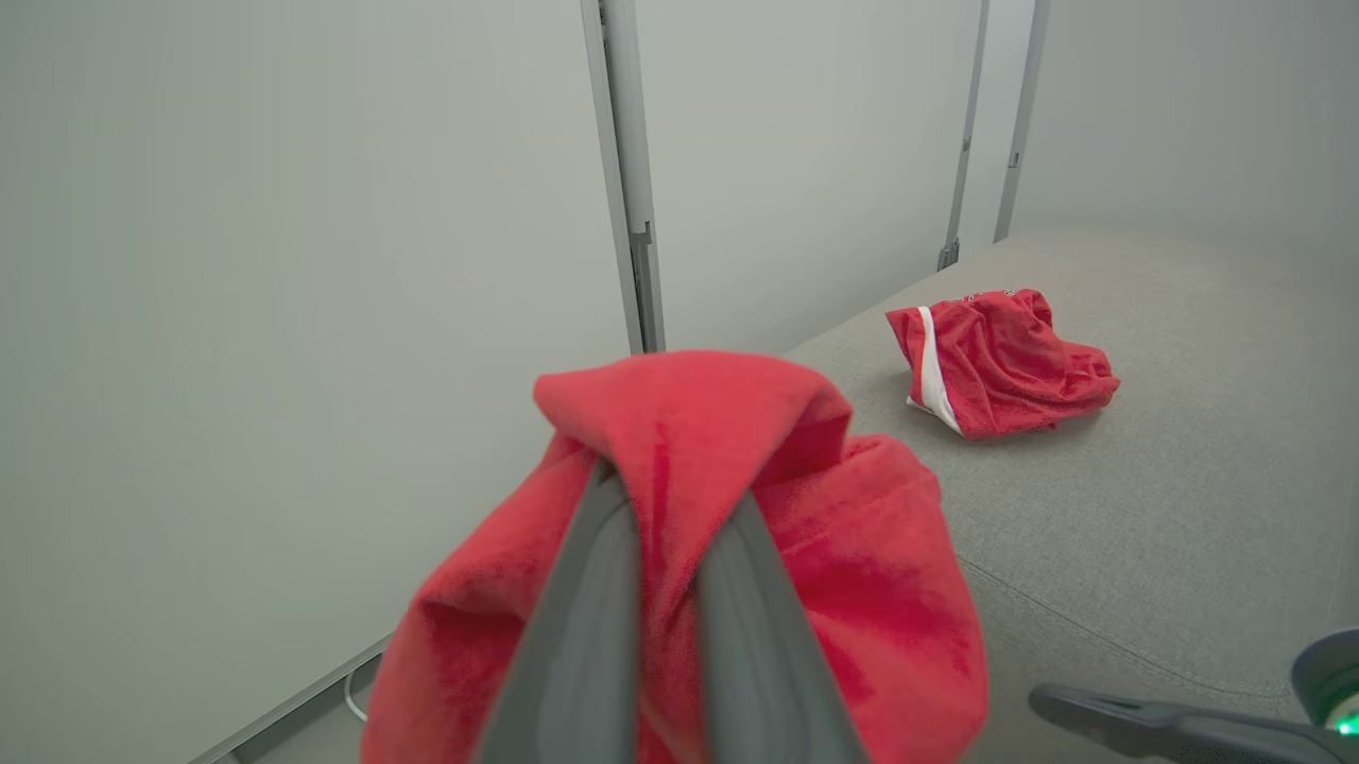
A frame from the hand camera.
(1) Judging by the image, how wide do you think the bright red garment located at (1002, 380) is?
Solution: approx. 123 millimetres
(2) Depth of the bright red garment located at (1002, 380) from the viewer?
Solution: approx. 453 millimetres
